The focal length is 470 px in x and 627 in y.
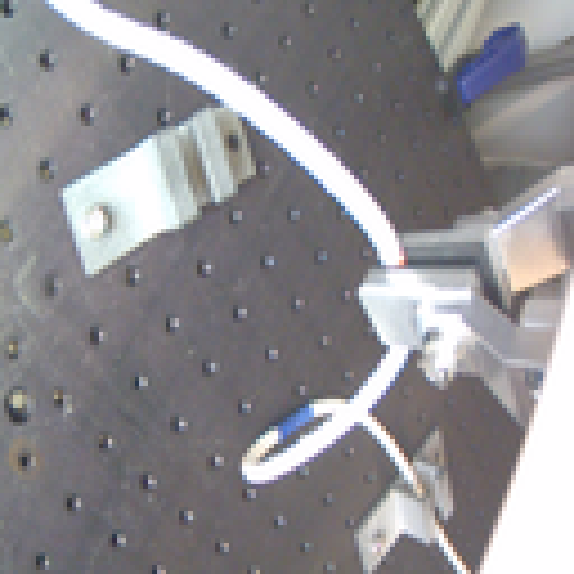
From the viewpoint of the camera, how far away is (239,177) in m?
0.221

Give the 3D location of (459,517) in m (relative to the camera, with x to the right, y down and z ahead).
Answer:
(0.144, 0.142, 0.349)

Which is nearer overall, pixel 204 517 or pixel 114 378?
pixel 114 378

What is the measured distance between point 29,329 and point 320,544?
0.184 m

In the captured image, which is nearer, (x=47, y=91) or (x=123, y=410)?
(x=47, y=91)

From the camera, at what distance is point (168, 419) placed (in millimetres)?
206

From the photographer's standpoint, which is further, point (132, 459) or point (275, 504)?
point (275, 504)

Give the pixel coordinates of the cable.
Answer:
[271,136]

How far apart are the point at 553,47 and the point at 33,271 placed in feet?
3.446

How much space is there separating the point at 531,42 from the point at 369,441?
35.87 inches

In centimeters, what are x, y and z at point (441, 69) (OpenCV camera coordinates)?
(11.6, -11.9, 31.8)

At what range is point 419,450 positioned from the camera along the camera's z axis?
0.312m

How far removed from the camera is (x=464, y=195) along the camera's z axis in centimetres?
33.6

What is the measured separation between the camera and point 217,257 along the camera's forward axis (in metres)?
0.219

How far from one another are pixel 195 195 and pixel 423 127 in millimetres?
175

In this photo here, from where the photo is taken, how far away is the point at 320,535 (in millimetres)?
261

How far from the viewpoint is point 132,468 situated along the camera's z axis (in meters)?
0.196

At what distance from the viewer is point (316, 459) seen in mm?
257

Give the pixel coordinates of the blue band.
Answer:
[293,428]
